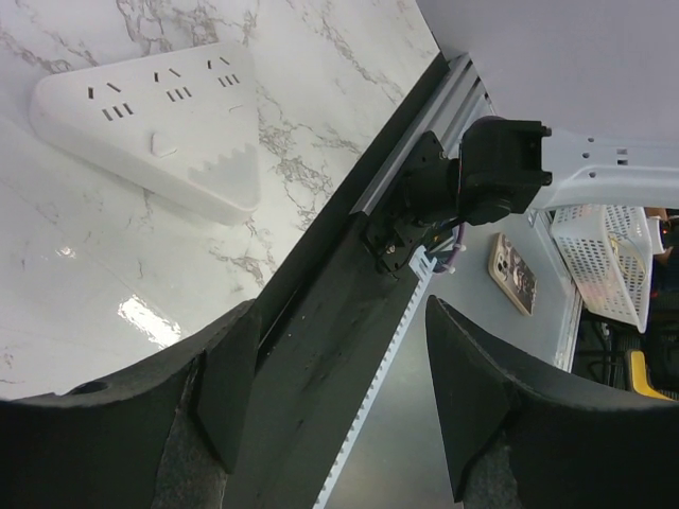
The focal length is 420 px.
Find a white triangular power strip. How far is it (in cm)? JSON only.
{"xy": [160, 127], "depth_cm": 24.8}
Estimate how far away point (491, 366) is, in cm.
8.6
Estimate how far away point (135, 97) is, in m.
0.243
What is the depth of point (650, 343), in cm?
303.5
